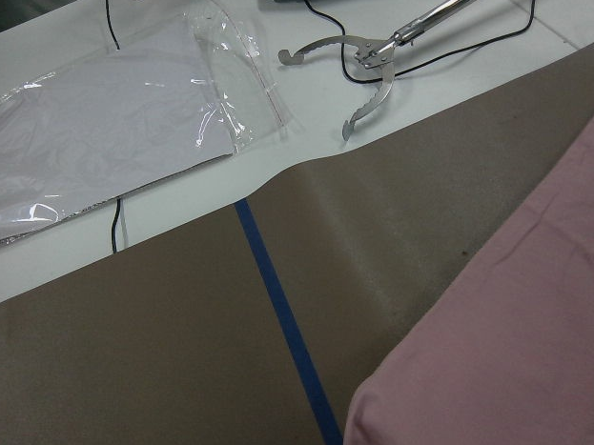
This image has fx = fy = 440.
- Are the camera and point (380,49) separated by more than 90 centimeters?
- no
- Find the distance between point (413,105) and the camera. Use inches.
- 19.9 inches or so.
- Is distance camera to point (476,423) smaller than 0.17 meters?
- no
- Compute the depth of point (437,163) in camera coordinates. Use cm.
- Depth: 32.4 centimeters.
